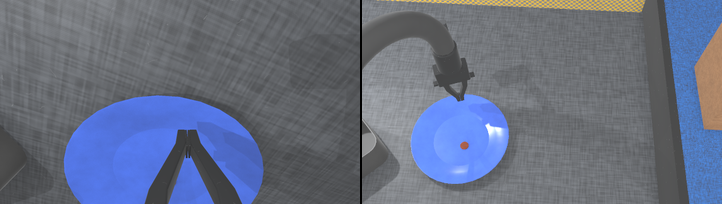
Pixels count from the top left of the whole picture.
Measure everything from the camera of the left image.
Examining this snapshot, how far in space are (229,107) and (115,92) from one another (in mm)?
133

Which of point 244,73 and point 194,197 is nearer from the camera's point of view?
point 244,73

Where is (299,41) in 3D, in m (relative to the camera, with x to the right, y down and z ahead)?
(0.118, -0.060, 0.185)

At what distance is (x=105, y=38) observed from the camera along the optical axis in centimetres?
18.5

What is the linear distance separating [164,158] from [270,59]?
6.91 inches

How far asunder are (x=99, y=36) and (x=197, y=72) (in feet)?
0.340

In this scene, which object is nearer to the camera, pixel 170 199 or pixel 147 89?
pixel 147 89

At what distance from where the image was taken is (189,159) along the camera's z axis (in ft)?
0.828

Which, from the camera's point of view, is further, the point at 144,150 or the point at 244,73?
the point at 144,150

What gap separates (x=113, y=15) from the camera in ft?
0.577

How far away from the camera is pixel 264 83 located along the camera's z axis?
0.675ft

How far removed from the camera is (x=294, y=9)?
172 millimetres

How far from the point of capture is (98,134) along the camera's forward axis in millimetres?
219

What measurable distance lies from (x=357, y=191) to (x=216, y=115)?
275mm

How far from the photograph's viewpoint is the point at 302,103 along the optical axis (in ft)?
0.713

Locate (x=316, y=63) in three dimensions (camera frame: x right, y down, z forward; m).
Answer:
(0.142, -0.040, 0.196)

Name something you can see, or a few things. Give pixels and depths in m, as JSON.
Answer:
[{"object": "plate", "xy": [143, 143], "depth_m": 0.240}]

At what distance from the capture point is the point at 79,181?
0.251m
